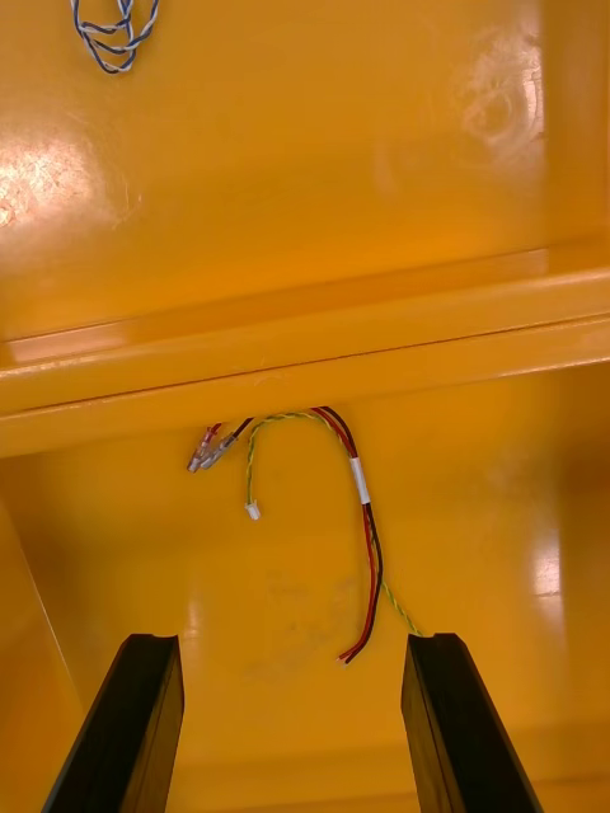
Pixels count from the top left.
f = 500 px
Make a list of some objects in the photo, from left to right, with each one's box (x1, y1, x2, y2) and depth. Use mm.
yellow plastic bin: [0, 0, 610, 813], 208 mm
blue and white wire: [71, 0, 160, 75], 187 mm
red and black cable: [313, 406, 384, 664], 233 mm

